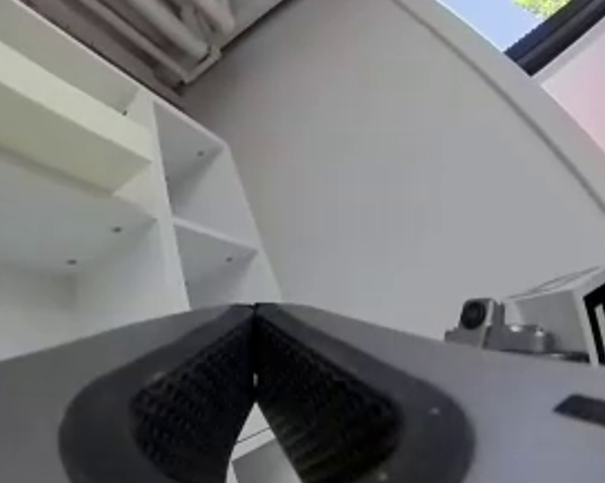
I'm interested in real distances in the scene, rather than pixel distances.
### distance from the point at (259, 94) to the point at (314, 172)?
It's about 19.3 inches.

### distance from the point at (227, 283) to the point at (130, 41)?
It's about 44.8 inches.

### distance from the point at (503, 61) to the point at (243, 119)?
It's about 41.1 inches.

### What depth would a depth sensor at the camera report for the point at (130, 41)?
Depth: 44.6 inches.

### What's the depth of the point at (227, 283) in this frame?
About 31.1 inches.

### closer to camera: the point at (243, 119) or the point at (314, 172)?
The point at (314, 172), it seems.

